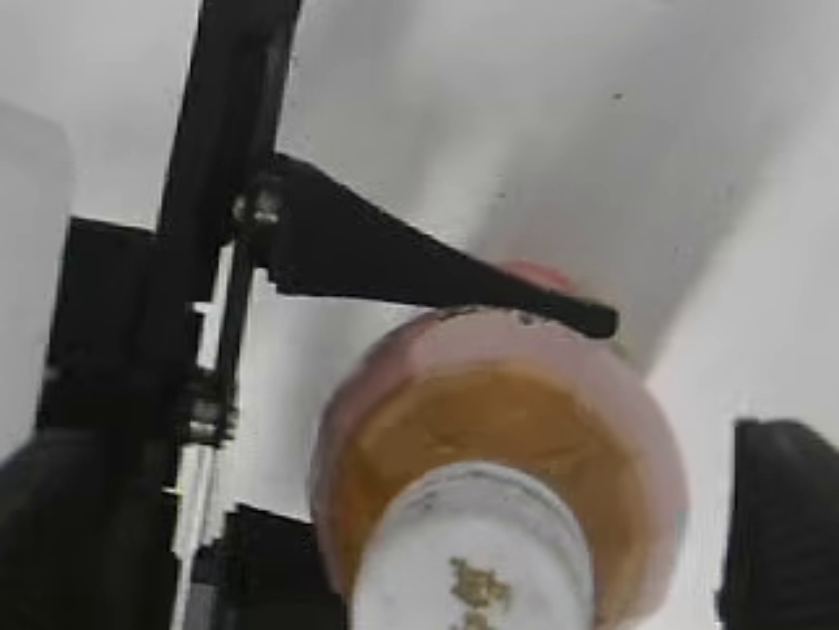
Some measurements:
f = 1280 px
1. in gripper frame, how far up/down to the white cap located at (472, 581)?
down by 2.8 centimetres
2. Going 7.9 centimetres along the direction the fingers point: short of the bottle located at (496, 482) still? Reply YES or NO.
NO
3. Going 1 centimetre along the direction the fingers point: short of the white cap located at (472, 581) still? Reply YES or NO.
YES
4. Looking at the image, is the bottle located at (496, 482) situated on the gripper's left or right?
right
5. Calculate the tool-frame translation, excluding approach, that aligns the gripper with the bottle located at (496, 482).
right by 1.1 centimetres, down by 2.2 centimetres
